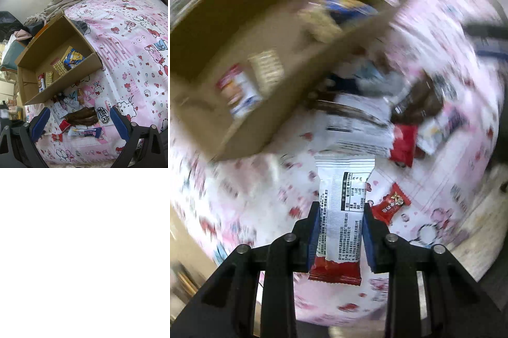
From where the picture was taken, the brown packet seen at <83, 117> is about 19.6cm away.
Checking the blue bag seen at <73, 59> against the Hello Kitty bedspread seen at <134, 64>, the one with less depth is the Hello Kitty bedspread.
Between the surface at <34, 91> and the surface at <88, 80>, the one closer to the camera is the surface at <88, 80>.
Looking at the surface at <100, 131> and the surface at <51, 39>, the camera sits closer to the surface at <100, 131>.
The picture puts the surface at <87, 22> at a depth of 28.8cm.
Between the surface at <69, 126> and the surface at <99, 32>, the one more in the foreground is the surface at <69, 126>.
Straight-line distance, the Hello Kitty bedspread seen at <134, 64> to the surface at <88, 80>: 13.8cm.
